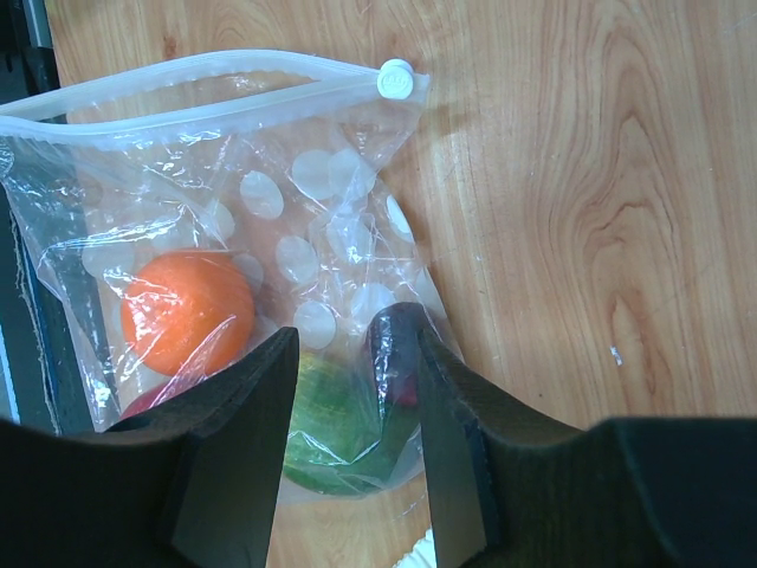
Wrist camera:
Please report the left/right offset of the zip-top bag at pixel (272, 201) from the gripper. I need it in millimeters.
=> 57mm to the left, roughly.
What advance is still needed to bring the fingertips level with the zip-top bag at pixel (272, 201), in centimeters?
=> Approx. 14.1cm.
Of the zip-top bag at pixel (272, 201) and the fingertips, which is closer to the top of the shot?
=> The zip-top bag at pixel (272, 201) is nearer the top of the shot than the fingertips.
